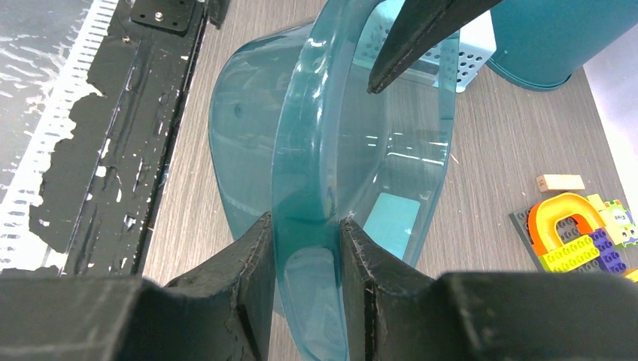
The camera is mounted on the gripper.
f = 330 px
> Depth estimate for the large container located at column 331, row 152, please. Answer in centimetres.
I'd estimate 12.3 cm.
> Sideways move to line up with the large container located at column 331, row 152, please. Answer in centimetres.
Something like 0.9 cm to the right.
